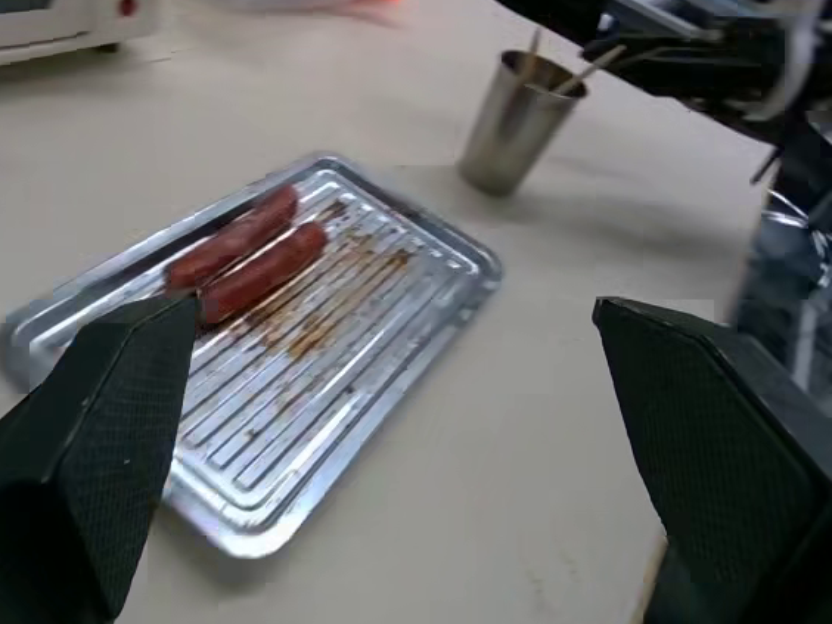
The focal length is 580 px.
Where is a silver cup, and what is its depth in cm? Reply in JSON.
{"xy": [518, 120], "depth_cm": 36.8}
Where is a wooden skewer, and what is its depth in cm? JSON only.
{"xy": [604, 61], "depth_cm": 35.0}
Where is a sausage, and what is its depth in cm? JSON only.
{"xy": [269, 216], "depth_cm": 30.3}
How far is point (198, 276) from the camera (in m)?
0.26
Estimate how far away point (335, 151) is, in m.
0.38
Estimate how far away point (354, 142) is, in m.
0.40
